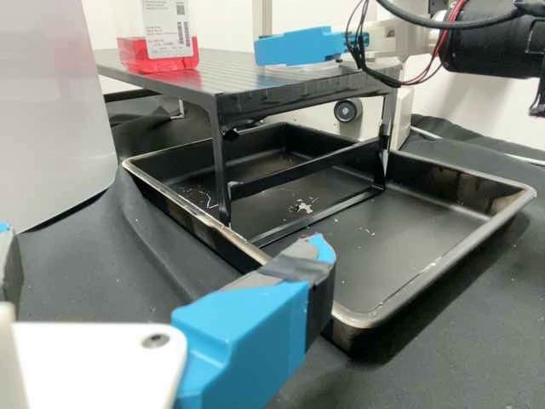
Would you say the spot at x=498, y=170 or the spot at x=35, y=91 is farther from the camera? the spot at x=498, y=170
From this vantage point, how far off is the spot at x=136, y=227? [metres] 0.368 meters
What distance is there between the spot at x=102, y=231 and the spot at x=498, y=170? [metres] 0.520 meters
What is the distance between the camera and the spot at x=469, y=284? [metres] 0.325 meters
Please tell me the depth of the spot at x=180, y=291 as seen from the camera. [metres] 0.301 meters
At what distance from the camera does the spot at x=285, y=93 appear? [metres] 0.328 meters
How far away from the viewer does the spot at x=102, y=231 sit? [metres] 0.412 meters
